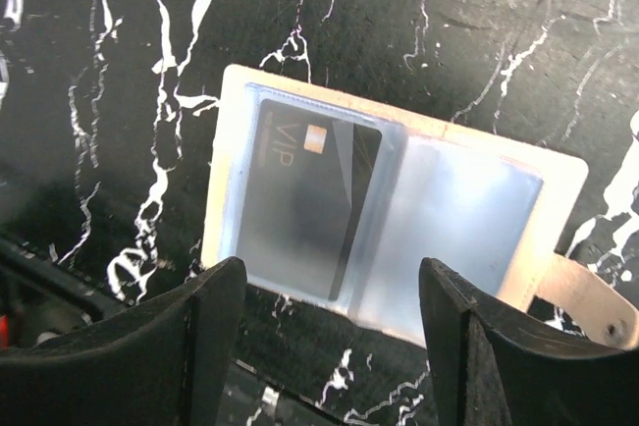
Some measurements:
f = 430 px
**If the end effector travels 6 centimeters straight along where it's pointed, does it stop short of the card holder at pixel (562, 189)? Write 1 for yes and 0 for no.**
0

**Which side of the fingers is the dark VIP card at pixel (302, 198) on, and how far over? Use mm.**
13 millimeters to the left.

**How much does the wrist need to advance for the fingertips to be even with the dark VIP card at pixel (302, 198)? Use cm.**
Approx. 4.9 centimeters.

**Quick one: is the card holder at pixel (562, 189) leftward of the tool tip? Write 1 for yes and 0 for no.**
0

